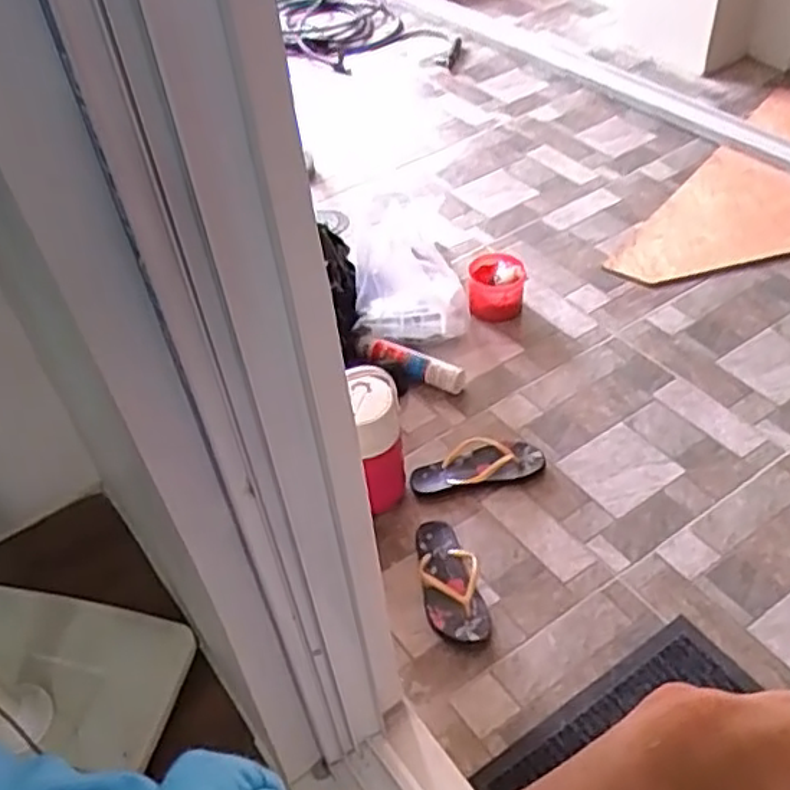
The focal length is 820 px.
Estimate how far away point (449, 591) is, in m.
1.21
